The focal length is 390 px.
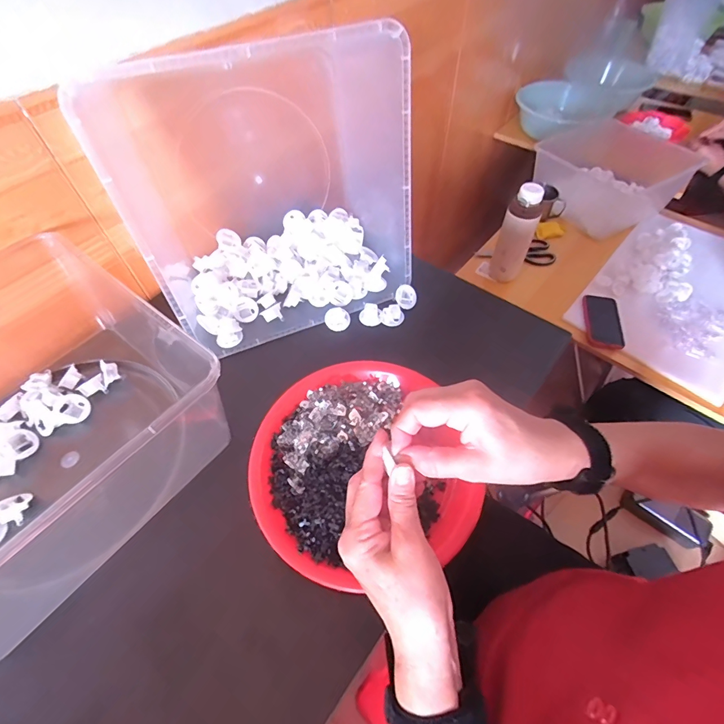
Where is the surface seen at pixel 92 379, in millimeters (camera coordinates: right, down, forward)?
(-321, 20, 462)

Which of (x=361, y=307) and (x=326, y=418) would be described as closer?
(x=326, y=418)

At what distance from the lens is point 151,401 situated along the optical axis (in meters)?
0.46

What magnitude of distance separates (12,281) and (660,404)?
3.533ft

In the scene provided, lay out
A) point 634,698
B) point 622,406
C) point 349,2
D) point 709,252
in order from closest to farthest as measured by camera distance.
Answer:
point 634,698 → point 349,2 → point 622,406 → point 709,252

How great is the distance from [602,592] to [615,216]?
1.12 m

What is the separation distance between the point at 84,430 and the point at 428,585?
1.367 feet

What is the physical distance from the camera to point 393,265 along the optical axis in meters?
0.57

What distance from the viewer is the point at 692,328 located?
83.9cm

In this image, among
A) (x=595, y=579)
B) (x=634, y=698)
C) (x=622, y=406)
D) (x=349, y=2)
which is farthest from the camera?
(x=622, y=406)

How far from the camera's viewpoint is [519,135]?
4.548 feet

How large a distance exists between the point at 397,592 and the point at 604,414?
856mm

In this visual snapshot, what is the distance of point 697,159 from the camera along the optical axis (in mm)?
1178

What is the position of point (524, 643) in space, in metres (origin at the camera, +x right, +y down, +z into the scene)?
(0.140, 0.243, 0.335)

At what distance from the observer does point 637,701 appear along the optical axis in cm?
22.6

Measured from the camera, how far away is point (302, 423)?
0.42 m

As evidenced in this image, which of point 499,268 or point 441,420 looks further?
point 499,268

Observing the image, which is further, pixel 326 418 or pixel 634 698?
pixel 326 418

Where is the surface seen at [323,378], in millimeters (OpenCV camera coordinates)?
(-44, 19, 452)

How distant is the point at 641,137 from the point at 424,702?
1.57 metres

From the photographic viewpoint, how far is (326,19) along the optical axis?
598 millimetres

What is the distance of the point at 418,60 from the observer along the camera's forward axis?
992 millimetres

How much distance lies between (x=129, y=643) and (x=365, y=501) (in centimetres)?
23.5
